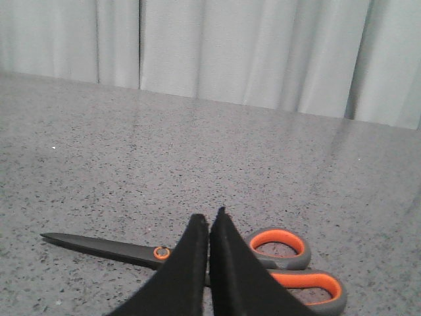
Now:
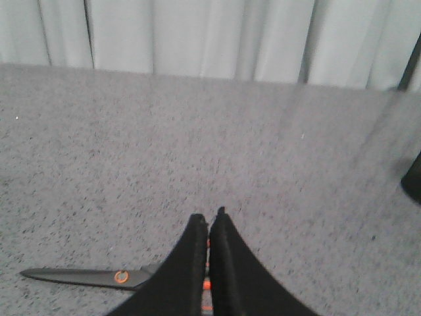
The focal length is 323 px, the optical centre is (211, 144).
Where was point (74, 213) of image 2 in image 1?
[111, 192]
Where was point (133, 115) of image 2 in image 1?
[177, 124]
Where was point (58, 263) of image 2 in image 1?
[87, 234]
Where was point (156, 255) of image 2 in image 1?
hidden
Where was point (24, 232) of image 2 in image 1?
[52, 201]
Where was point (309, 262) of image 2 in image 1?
[395, 273]
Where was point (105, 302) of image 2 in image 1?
[140, 281]
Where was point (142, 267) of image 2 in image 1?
hidden
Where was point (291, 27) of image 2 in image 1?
[340, 59]
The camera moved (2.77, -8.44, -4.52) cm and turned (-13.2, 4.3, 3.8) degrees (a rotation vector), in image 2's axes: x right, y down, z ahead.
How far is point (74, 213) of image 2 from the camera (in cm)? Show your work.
Match in image 1: (111, 192)
Lens distortion: small
Corrected for the turn = (111, 192) rotated by (13.2, -4.3, -3.8) degrees = (86, 125)
Parallax in y = 125 − 213 = -88 px
Pixels from centre = 125 − 144 = -19 px
Depth = (focal length × move down − pixels from centre × move ahead) ÷ parallax = (323 × (-8.44) − (-19) × (-4.52)) ÷ (-88) = (-2726.12 − 85.88) ÷ (-88) = -2812 ÷ (-88) = 32.0 cm
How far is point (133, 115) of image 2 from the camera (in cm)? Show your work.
Match in image 1: (177, 124)
Lens distortion: small
Corrected for the turn = (177, 124) rotated by (13.2, -4.3, -3.8) degrees = (146, 49)
Parallax in y = 49 − 115 = -66 px
Pixels from centre = 49 − 144 = -95 px
Depth = (focal length × move down − pixels from centre × move ahead) ÷ parallax = (323 × (-8.44) − (-95) × (-4.52)) ÷ (-66) = (-2726.12 − 429.4) ÷ (-66) = -3155.52 ÷ (-66) = 47.8 cm
